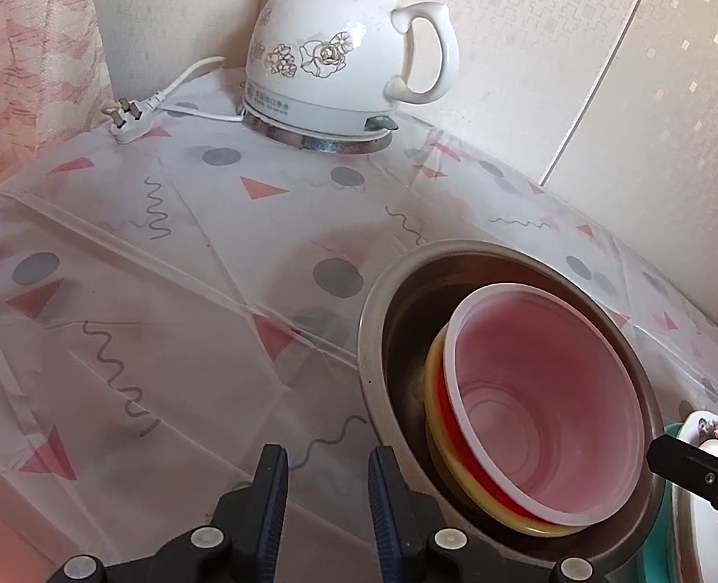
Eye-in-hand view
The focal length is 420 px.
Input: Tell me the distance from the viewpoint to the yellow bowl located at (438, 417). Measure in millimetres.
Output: 144 mm
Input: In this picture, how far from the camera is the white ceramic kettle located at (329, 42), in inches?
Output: 11.3 in
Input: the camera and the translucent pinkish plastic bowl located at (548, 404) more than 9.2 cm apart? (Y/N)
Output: Y
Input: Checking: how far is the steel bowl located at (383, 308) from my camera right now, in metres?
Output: 0.169 m
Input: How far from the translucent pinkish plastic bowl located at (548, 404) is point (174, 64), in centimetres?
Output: 60.1 cm
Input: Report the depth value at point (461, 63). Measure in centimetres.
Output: 41.3 cm
